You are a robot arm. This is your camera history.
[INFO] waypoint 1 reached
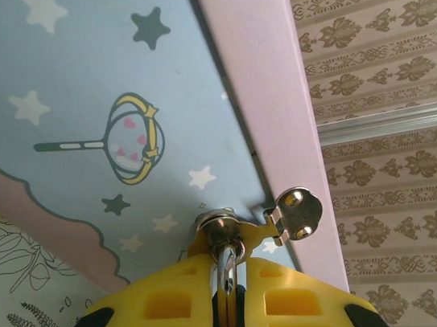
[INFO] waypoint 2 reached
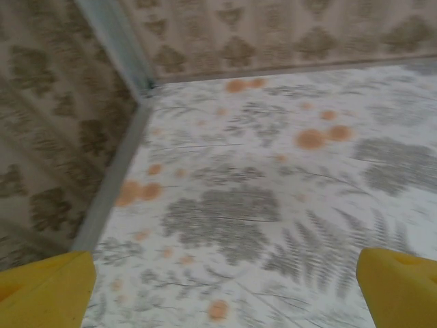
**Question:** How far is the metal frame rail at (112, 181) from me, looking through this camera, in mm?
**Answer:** 428 millimeters

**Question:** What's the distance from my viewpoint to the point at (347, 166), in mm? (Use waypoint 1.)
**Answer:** 751 millimeters

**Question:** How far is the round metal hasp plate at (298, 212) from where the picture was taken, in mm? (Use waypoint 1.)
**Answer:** 85 millimeters

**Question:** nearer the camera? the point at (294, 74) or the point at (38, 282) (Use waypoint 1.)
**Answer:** the point at (294, 74)

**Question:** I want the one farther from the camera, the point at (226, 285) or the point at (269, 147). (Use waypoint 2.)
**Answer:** the point at (269, 147)

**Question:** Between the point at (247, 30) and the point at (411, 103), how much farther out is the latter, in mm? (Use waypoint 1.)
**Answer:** 654 millimeters

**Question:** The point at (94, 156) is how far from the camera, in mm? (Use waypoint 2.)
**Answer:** 471 millimeters

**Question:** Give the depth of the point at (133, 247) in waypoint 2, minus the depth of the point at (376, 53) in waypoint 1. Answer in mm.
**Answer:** -249 millimeters

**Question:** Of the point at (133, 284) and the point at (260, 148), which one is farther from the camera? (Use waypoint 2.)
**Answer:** the point at (260, 148)

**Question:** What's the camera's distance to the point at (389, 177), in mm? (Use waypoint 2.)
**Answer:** 322 millimeters

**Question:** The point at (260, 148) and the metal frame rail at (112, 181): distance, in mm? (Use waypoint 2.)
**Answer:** 240 millimeters

